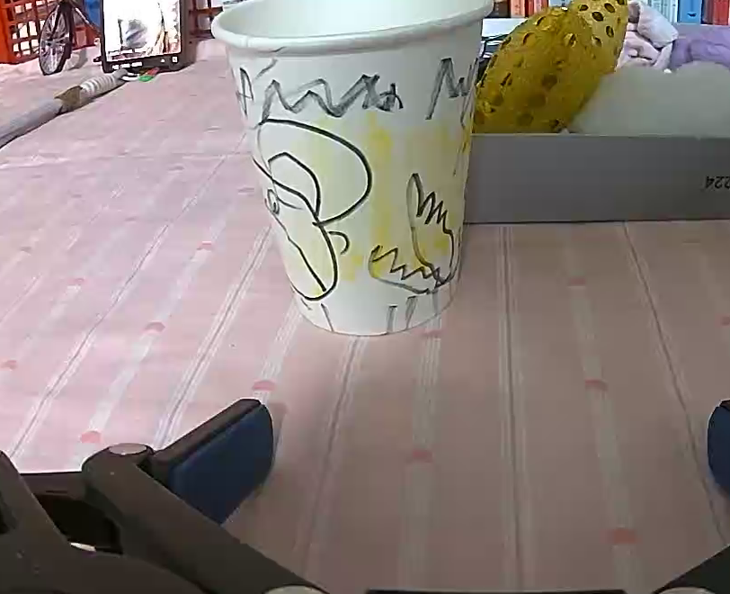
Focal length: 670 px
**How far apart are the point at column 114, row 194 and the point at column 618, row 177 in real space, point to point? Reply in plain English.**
Straight-line distance, the point at column 114, row 194 to the point at column 618, row 177: 22.2 centimeters.

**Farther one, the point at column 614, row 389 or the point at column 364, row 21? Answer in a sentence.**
Comparing the point at column 614, row 389 with the point at column 364, row 21, the object at greater depth is the point at column 364, row 21.

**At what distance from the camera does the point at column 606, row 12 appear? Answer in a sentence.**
The point at column 606, row 12 is at a depth of 25.9 centimeters.

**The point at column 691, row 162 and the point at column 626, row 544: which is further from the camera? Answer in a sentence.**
Between the point at column 691, row 162 and the point at column 626, row 544, the object deeper in the scene is the point at column 691, row 162.

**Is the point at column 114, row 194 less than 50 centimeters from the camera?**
Yes

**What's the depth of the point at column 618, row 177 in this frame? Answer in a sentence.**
The camera is separated from the point at column 618, row 177 by 22.4 centimeters.

